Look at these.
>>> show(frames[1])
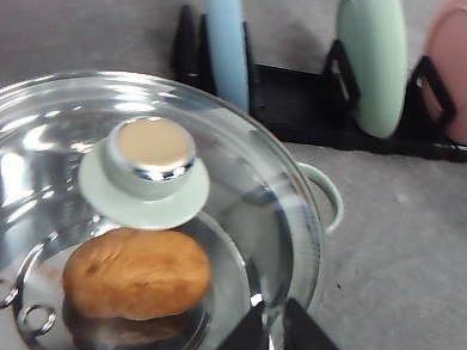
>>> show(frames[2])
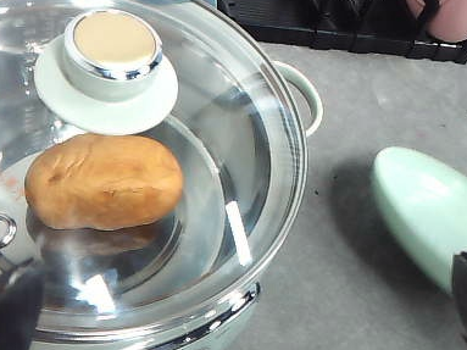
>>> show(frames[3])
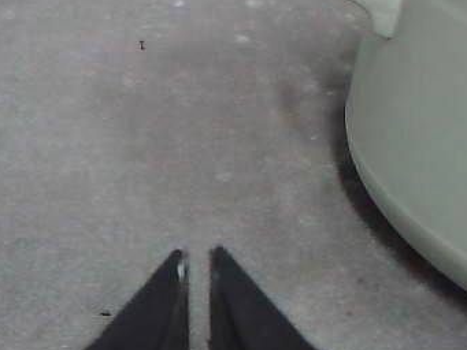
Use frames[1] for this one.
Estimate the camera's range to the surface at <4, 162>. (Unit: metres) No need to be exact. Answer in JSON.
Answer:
{"estimate_m": 0.37}
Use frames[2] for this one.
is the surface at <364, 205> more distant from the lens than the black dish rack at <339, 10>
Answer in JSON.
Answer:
{"estimate": false}
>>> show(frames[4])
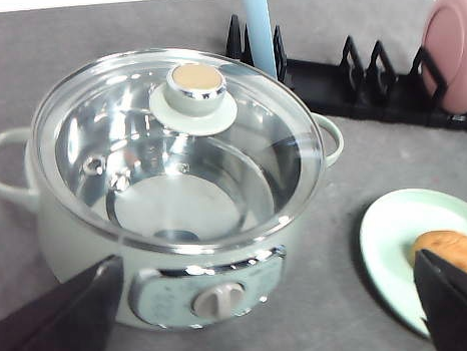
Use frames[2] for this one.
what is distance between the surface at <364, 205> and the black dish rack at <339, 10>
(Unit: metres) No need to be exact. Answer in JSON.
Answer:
{"estimate_m": 0.25}
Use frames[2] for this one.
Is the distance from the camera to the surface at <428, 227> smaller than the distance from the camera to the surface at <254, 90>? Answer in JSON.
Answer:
{"estimate": false}
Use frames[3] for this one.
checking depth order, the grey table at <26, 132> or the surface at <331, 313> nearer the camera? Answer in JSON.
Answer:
{"estimate": "surface at <331, 313>"}
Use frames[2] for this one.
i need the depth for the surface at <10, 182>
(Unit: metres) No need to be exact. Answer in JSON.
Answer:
{"estimate_m": 0.39}
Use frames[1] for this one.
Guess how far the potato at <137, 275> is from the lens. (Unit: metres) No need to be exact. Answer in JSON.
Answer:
{"estimate_m": 0.35}
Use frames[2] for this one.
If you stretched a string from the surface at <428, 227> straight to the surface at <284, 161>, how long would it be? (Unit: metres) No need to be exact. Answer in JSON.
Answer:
{"estimate_m": 0.21}
